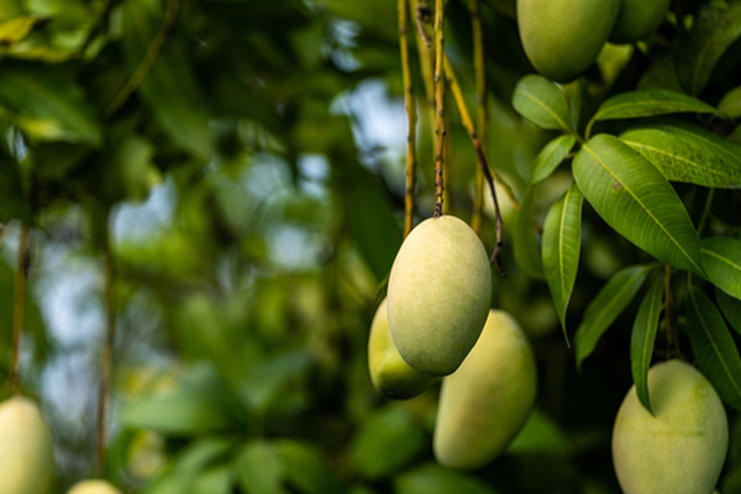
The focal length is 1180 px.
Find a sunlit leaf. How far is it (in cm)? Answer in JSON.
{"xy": [636, 200], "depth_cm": 76.8}
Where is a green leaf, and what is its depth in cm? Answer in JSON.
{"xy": [563, 248], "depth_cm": 80.3}
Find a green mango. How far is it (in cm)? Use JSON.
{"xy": [438, 294], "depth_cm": 72.9}
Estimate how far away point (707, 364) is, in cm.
82.1
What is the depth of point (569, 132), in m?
0.86
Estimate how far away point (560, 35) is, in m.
0.82
